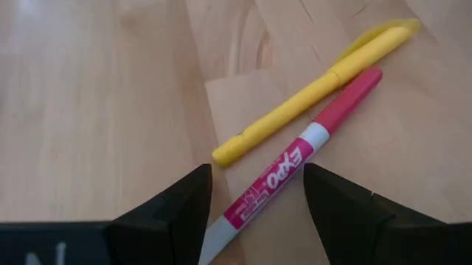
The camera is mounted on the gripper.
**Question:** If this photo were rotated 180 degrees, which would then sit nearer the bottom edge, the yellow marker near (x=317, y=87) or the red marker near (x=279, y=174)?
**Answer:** The yellow marker

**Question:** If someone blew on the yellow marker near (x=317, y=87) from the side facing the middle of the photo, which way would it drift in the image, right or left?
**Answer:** Right

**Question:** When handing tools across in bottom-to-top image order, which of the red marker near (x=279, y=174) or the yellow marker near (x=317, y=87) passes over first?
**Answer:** The red marker

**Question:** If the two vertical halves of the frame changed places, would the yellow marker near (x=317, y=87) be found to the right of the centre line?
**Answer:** No

